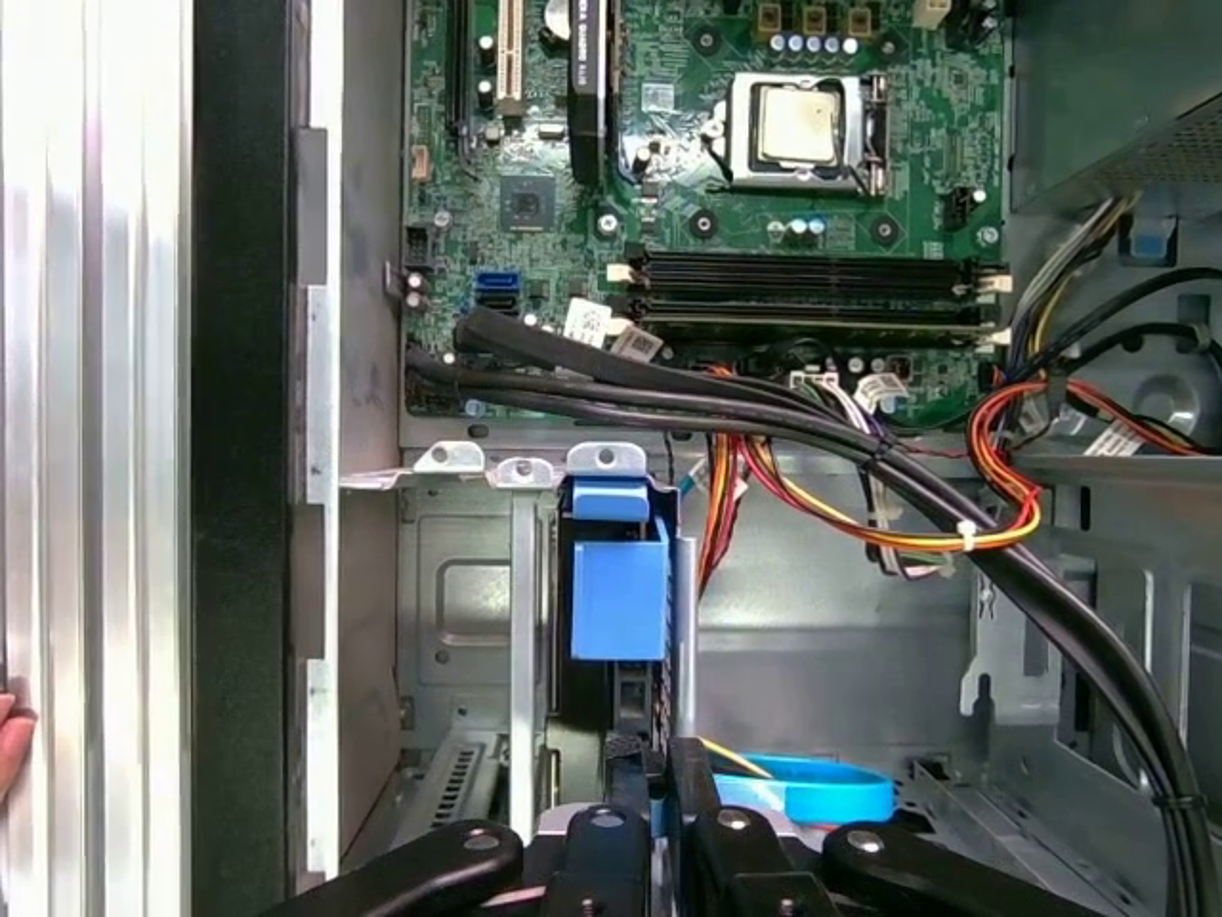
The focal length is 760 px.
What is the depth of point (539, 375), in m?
0.242
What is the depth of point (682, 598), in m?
0.177
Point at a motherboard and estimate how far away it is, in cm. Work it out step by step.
Pixel: (718, 176)
Opposite edges: (403, 212), (1003, 212)
Apparent size = 1003 − 403 = 600 px
Actual size ≈ 24.7 cm
Distance from the camera = focal length × actual size ÷ apparent size = 760 × 24.7 ÷ 600 = 31.3 cm
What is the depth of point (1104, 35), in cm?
26.4
